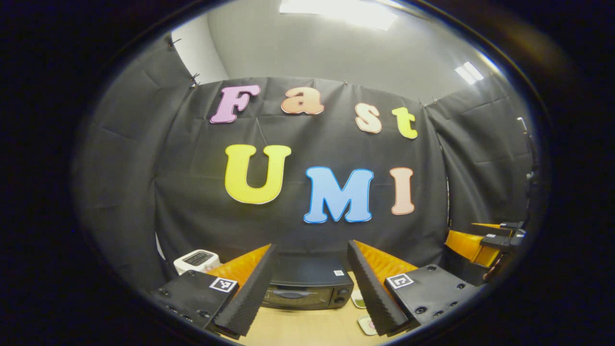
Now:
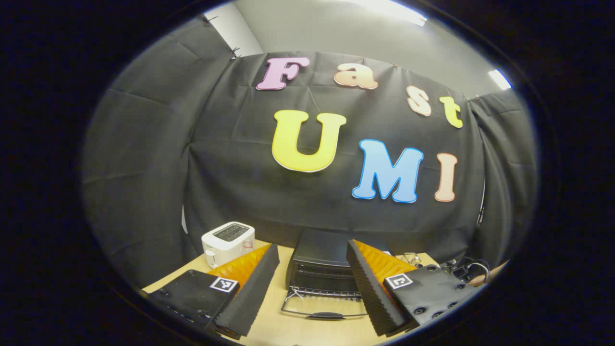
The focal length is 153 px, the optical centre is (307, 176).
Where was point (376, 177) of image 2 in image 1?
[325, 201]
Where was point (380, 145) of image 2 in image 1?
[326, 171]
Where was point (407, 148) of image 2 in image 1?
[355, 169]
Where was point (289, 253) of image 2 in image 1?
hidden
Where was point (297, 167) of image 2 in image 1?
[249, 200]
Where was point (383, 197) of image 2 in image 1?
[336, 219]
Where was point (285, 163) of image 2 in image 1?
[237, 197]
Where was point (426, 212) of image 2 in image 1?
[385, 227]
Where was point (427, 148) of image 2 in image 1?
[378, 165]
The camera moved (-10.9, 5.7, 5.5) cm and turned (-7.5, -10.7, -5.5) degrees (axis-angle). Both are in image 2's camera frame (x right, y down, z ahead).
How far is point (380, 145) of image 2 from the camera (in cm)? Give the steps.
In image 1: (326, 171)
Lens distortion: too large to triangulate
Depth by eye ≈ 67.1 cm
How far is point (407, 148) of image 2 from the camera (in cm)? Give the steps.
In image 1: (355, 169)
Lens distortion: too large to triangulate
Depth by eye ≈ 65.7 cm
